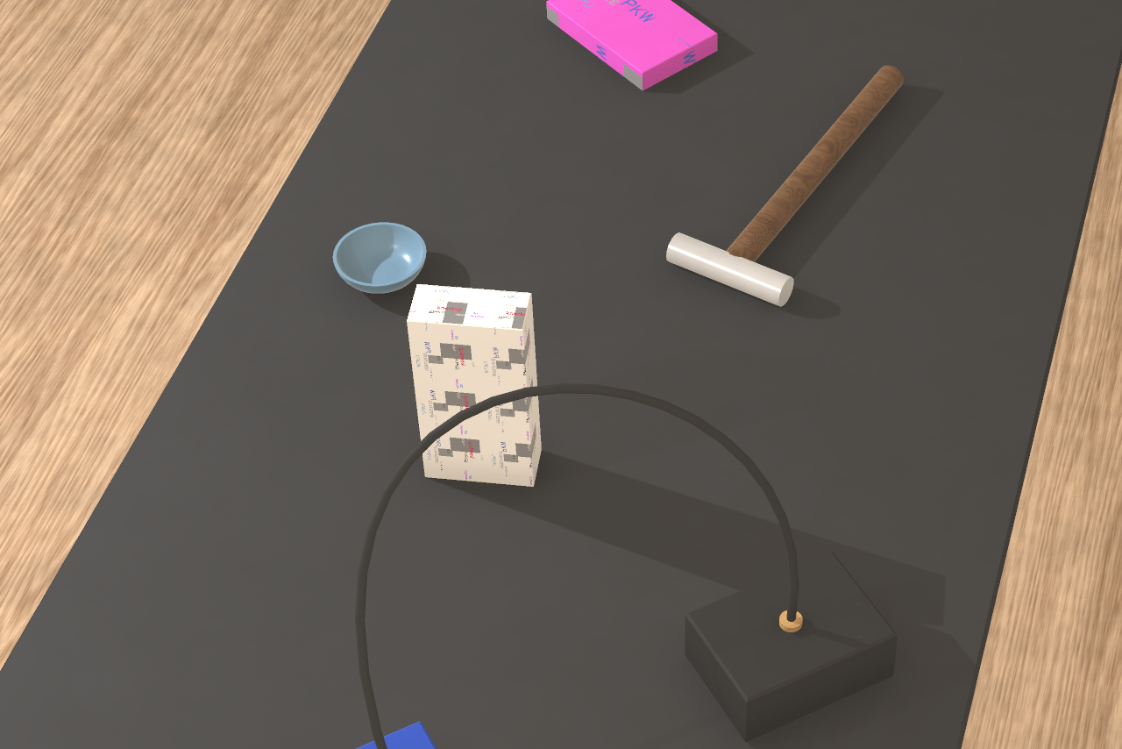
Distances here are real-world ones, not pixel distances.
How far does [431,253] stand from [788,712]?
581mm

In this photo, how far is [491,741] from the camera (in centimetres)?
172.2

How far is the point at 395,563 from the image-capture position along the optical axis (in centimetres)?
184.1

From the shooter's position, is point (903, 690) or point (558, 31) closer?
point (903, 690)

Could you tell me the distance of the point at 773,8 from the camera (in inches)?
90.92

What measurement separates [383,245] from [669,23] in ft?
1.26

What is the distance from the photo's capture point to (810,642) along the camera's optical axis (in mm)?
1709

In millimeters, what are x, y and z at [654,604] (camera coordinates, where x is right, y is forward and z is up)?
(71, 1804, -174)

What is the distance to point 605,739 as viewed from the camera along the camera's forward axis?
171.9 centimetres

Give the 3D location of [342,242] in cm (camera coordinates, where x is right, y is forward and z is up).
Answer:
(-18.9, 206.1, 11.4)

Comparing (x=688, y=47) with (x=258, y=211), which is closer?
(x=688, y=47)

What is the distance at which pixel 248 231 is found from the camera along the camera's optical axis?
345.3cm

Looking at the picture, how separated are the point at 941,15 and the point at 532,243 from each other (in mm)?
497

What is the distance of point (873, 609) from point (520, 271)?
19.64 inches

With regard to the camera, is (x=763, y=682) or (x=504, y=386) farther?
(x=504, y=386)

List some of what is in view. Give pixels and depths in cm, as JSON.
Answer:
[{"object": "hammer", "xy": [784, 203], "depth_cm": 207.7}, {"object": "box", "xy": [635, 35], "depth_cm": 225.2}]

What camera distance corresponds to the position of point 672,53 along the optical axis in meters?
2.23

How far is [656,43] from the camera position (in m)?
2.24
